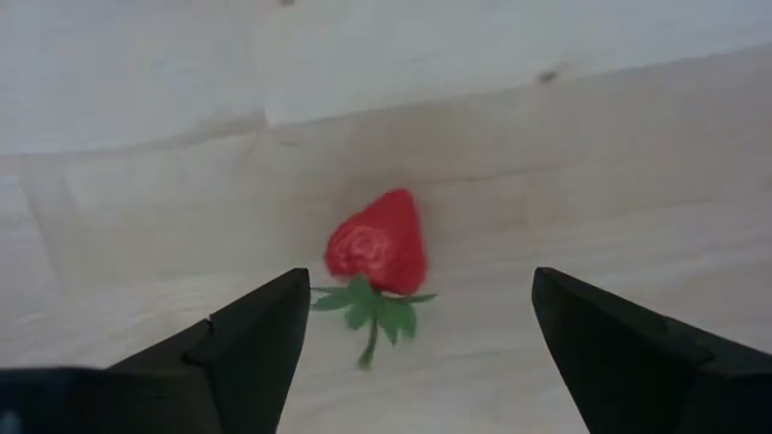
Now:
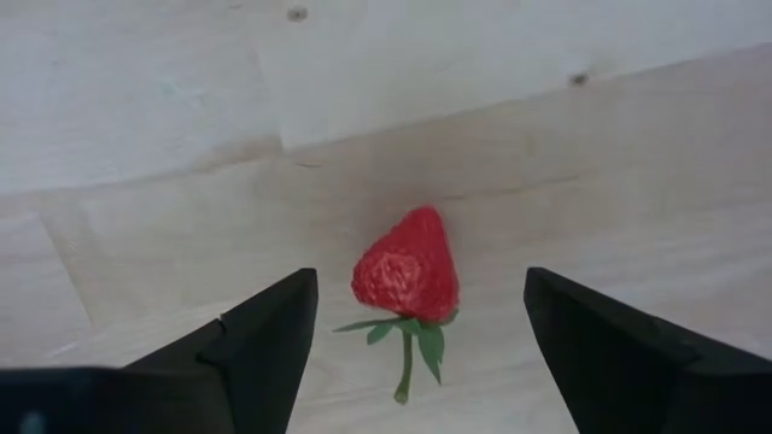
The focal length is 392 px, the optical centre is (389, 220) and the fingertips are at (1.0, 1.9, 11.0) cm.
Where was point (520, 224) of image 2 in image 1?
[489, 211]
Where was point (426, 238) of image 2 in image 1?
[399, 218]
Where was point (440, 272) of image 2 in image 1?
[410, 248]
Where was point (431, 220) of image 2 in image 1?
[405, 202]
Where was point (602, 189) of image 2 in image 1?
[567, 182]
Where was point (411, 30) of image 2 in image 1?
[394, 22]
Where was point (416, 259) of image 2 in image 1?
[387, 234]
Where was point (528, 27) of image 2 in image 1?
[503, 25]
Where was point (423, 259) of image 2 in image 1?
[395, 236]
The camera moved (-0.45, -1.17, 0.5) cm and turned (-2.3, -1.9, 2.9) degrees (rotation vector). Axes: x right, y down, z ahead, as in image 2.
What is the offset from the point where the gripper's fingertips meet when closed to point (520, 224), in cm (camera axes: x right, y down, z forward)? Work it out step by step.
Match in image 1: (489, 211)
Lens distortion: small
Corrected for the turn = (489, 211) rotated by (2.3, 1.9, -2.9) degrees = (502, 190)
Parallax in y = 190 − 224 = -34 px
Pixels from centre = 190 − 220 = -30 px
Depth = (focal length × move down − pixels from centre × move ahead) ÷ parallax = (392 × (-1.17) − (-30) × 0.5) ÷ (-34) = (-458.64 − (-15)) ÷ (-34) = -443.64 ÷ (-34) = 13.0 cm
Right of the camera = (x − centre x) × depth ÷ focal length = (520 − 389) × 13.0 ÷ 392 = 4.3 cm
Down from the camera = (y − centre y) × depth ÷ focal length = (224 − 220) × 13.0 ÷ 392 = 0.1 cm
From the fingertips = (right, down, depth) − fingertips = (4.3, 0.1, 13.0) − (1.0, 1.9, 11.0) = (3.3, -1.8, 2.0) cm
Would closing now pinch that exact spot? no
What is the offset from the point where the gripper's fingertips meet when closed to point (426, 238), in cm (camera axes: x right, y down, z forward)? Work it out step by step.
Match in image 1: (399, 218)
Lens distortion: small
Corrected for the turn = (399, 218) rotated by (2.3, 1.9, -2.9) degrees = (412, 201)
Parallax in y = 201 − 238 = -37 px
Pixels from centre = 201 − 220 = -19 px
Depth = (focal length × move down − pixels from centre × move ahead) ÷ parallax = (392 × (-1.17) − (-19) × 0.5) ÷ (-37) = (-458.64 − (-9.5)) ÷ (-37) = -449.14 ÷ (-37) = 12.1 cm
Right of the camera = (x − centre x) × depth ÷ focal length = (426 − 389) × 12.1 ÷ 392 = 1.1 cm
Down from the camera = (y − centre y) × depth ÷ focal length = (238 − 220) × 12.1 ÷ 392 = 0.6 cm
From the fingertips = (right, down, depth) − fingertips = (1.1, 0.6, 12.1) − (1.0, 1.9, 11.0) = (0.1, -1.3, 1.1) cm
Would closing now pinch that exact spot? no
